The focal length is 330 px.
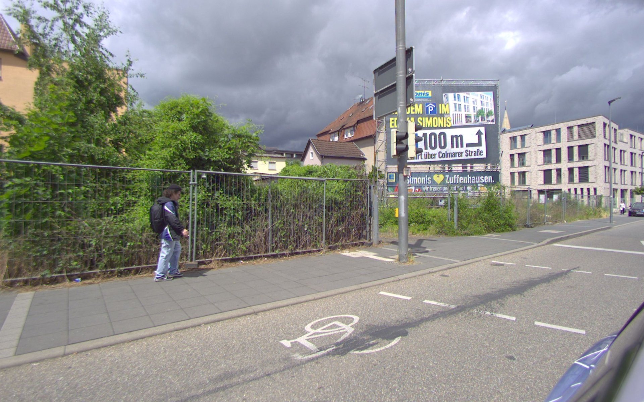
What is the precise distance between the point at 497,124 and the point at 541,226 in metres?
5.40

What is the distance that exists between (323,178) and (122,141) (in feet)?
16.3

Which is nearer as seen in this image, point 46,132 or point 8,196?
point 8,196

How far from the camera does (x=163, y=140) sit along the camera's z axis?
763 centimetres

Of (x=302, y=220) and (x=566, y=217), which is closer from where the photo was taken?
(x=302, y=220)

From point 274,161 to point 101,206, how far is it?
46969 millimetres

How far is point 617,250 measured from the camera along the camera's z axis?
32.2ft

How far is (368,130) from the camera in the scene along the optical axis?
37453 mm

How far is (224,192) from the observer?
8210 mm

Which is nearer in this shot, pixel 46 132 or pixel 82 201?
pixel 82 201

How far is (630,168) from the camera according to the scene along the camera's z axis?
59.8 meters

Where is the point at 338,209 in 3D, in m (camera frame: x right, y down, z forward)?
(0.60, 0.35, 9.58)

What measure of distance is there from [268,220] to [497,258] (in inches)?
228

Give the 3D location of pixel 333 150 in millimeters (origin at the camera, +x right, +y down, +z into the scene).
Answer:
(1385, -3997, 29525)

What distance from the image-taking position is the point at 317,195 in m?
8.96

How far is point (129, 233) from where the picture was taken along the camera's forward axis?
6.38m

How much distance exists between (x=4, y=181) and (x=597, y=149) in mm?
67417

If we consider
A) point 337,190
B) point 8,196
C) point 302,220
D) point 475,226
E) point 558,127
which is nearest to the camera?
point 8,196

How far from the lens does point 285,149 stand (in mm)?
68579

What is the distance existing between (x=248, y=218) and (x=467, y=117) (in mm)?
13992

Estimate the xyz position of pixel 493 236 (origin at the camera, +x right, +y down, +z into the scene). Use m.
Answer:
(6.56, 1.40, 12.45)

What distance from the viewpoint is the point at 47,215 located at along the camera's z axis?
5.62 meters

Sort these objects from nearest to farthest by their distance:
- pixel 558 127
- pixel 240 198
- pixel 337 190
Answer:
pixel 240 198, pixel 337 190, pixel 558 127
